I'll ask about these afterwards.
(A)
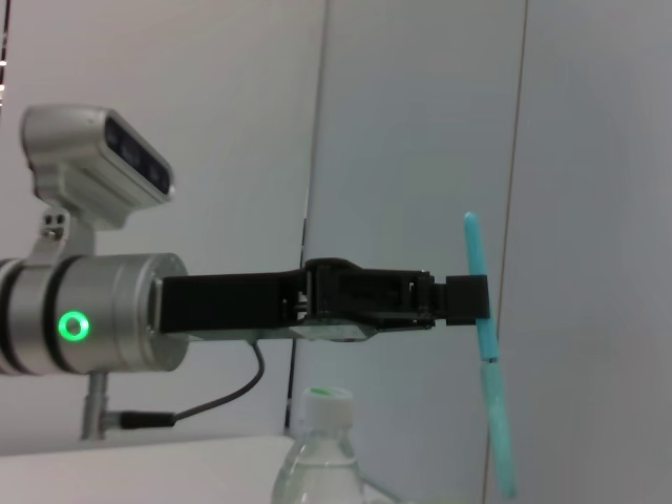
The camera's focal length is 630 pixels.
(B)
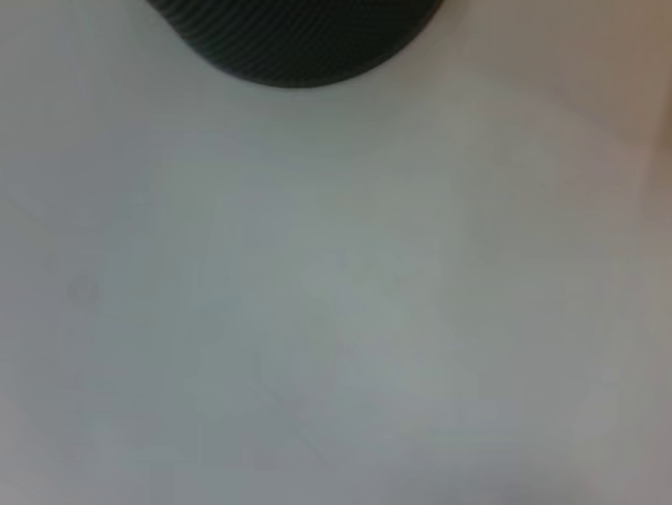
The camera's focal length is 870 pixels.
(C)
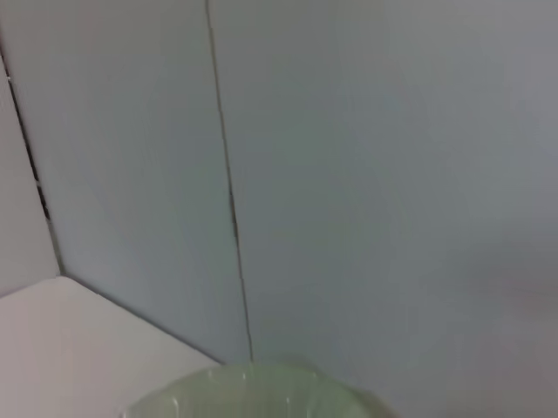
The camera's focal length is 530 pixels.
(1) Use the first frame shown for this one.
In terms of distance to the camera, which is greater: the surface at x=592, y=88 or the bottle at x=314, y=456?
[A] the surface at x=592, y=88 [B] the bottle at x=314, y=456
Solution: A
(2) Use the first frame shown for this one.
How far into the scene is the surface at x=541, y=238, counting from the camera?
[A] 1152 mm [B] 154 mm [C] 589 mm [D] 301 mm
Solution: C
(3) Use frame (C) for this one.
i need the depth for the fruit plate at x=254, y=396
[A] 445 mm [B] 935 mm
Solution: A
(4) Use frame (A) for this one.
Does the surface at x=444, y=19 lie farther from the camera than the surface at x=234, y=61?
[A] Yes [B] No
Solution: B
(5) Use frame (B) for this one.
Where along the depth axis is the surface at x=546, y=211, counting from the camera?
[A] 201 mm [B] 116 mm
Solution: A
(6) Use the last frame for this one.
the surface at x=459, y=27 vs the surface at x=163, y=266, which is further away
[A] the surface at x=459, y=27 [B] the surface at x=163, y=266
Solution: B
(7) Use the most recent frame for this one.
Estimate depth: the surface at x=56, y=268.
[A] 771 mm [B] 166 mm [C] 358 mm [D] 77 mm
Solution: A
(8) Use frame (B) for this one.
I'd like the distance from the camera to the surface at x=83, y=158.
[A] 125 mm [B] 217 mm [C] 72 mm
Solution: B
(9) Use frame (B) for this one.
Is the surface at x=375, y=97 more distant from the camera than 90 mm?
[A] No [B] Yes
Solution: B
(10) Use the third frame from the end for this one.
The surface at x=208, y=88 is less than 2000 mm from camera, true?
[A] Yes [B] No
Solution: A
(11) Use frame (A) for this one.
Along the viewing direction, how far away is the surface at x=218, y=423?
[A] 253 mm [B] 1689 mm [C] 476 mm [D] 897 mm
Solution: D
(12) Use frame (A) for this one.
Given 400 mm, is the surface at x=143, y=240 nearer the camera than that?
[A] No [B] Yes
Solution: A
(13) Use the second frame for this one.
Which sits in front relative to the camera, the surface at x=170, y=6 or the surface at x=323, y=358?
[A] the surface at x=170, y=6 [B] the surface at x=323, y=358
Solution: A
